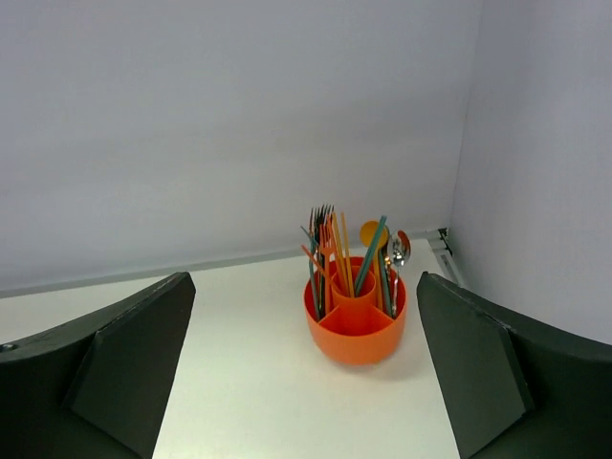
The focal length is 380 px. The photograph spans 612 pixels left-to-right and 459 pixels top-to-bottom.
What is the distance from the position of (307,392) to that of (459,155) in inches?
18.45

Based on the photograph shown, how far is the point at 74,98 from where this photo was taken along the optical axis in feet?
1.82

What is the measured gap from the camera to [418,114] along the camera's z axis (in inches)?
23.98

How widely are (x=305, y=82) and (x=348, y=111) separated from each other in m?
0.08

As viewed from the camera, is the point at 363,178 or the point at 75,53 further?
the point at 363,178

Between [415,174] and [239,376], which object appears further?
[415,174]

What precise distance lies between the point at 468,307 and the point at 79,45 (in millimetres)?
605

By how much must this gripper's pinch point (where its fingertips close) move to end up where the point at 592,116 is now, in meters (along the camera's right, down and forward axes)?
(0.276, -0.127, 0.205)

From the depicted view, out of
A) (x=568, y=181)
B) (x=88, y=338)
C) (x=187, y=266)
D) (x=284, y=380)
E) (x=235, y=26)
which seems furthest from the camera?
(x=187, y=266)

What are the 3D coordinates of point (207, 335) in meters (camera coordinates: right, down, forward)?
(-0.158, 0.179, 0.627)

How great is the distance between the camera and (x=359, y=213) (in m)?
0.73

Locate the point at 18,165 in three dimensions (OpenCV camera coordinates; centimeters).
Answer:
(-47.1, -10.3, 61.8)

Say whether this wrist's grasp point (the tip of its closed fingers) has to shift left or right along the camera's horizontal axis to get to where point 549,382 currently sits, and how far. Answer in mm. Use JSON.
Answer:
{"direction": "right", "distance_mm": 45}

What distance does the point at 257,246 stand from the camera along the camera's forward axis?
0.77 m

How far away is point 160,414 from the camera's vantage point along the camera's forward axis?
11.8 centimetres

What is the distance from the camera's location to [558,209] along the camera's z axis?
41.7 cm

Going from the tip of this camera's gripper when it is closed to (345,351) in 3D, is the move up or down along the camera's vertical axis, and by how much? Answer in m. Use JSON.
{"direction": "down", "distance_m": 0.147}

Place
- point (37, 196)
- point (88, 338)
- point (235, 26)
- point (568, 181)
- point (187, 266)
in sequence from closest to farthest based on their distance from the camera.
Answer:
point (88, 338) → point (568, 181) → point (235, 26) → point (37, 196) → point (187, 266)

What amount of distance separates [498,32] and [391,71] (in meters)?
0.15

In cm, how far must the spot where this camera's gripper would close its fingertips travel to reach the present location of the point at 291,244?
61.9

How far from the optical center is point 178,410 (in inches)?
21.03

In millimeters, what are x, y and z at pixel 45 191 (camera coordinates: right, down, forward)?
(-450, -63, 653)

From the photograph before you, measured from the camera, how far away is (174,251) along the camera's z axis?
29.91 inches

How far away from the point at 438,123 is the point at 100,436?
2.103ft

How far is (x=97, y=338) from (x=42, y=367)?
0.66 inches

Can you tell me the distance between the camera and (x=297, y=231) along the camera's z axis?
2.456ft

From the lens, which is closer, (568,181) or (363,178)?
(568,181)
